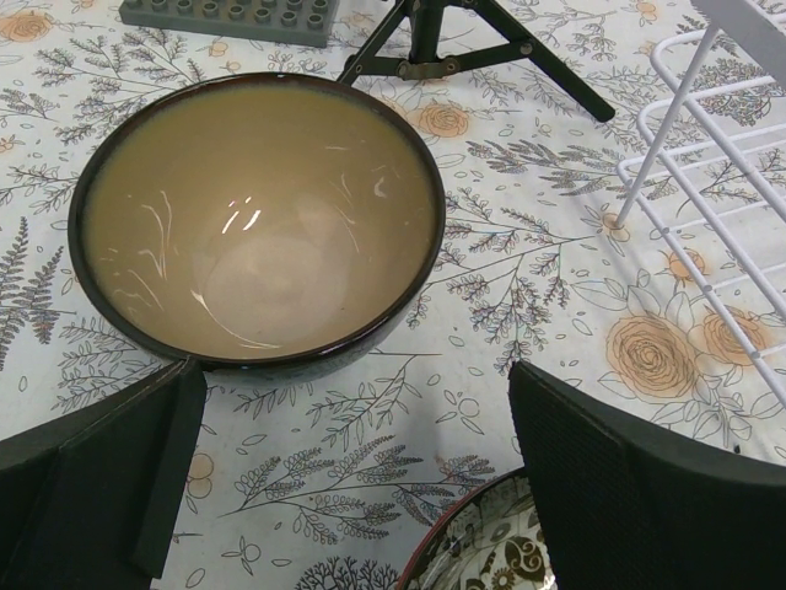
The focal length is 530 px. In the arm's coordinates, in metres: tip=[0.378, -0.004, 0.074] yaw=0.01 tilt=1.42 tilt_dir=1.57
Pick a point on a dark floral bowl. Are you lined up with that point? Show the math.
Dark floral bowl: pixel (482, 547)
Where the gripper would land if lowered straight down: (347, 435)
Error right in the picture ≈ 0.035 m
Error up in the picture ≈ -0.045 m
Picture right, in the arm's axes = (cos(yaw), sin(yaw)) = (cos(0.01), sin(0.01)) = (1.000, 0.010)
Picture up, in the arm's axes = (-sin(yaw), cos(yaw)) = (-0.010, 1.000)
Move = error right · picture right + error up · picture up = 0.035 · (1.000, 0.010) + (-0.045) · (-0.010, 1.000) = (0.035, -0.045) m
Target = tip + move = (0.378, -0.004) + (0.035, -0.045) = (0.413, -0.049) m
Distance to move = √(0.035² + (-0.045)²) = 0.057 m
Lined up (within 0.02 m)? 0.057 ≥ 0.02, so no
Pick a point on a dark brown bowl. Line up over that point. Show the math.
Dark brown bowl: pixel (258, 212)
Where the gripper would land if lowered straight down: (347, 435)
Error right in the picture ≈ -0.039 m
Error up in the picture ≈ 0.086 m
Picture right, in the arm's axes = (cos(yaw), sin(yaw)) = (cos(0.01), sin(0.01)) = (1.000, 0.010)
Picture up, in the arm's axes = (-sin(yaw), cos(yaw)) = (-0.010, 1.000)
Move = error right · picture right + error up · picture up = -0.039 · (1.000, 0.010) + 0.086 · (-0.010, 1.000) = (-0.040, 0.086) m
Target = tip + move = (0.378, -0.004) + (-0.040, 0.086) = (0.338, 0.082) m
Distance to move = √((-0.040)² + 0.086²) = 0.095 m
Lined up already (within 0.02 m)? 0.095 ≥ 0.02, so no
